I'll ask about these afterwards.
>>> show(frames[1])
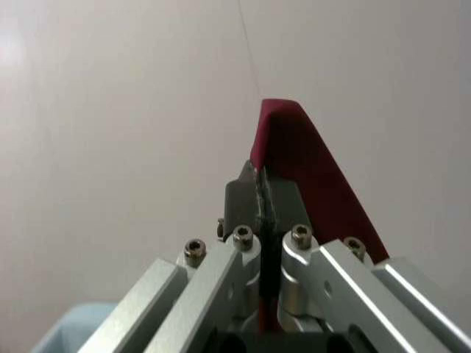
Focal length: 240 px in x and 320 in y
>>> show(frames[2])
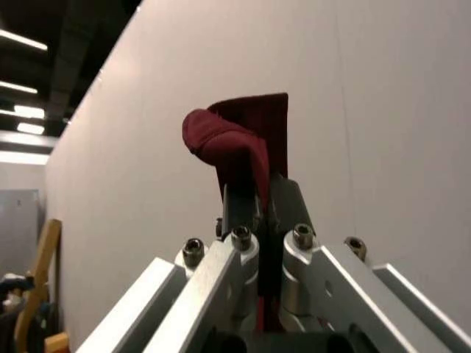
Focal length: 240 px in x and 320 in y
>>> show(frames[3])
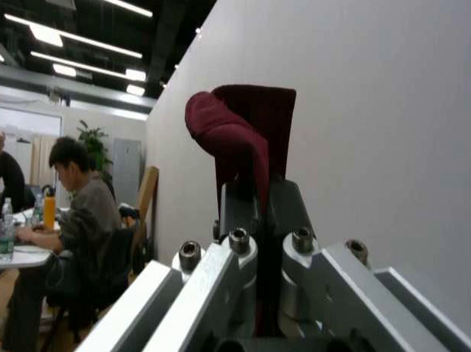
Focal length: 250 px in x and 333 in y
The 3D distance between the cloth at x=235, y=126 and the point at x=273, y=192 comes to 1.2 inches.
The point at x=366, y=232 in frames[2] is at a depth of 20.9 inches.
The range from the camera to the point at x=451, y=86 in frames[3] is 22.5 inches.
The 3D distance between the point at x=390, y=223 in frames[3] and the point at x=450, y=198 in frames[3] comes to 5.6 inches.
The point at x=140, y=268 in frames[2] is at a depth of 56.6 inches.
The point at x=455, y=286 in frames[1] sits 16.6 inches from the camera.
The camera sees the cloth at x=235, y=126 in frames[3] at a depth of 4.9 inches.
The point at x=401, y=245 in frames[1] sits 17.9 inches from the camera.
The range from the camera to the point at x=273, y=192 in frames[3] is 4.6 inches.
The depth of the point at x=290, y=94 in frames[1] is 21.0 inches.
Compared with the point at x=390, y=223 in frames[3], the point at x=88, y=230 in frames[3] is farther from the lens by 34.1 inches.
